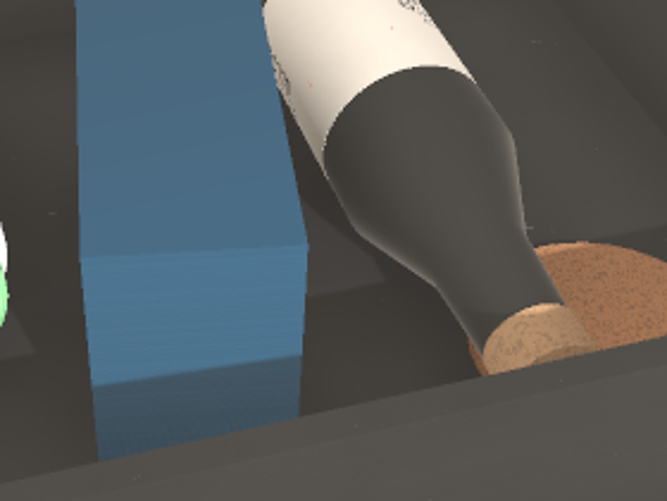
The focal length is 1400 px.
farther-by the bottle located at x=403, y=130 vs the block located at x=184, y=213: 3 in
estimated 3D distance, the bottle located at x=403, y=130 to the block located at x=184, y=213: 4 in
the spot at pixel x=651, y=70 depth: 21 in
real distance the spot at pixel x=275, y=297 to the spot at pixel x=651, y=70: 9 in
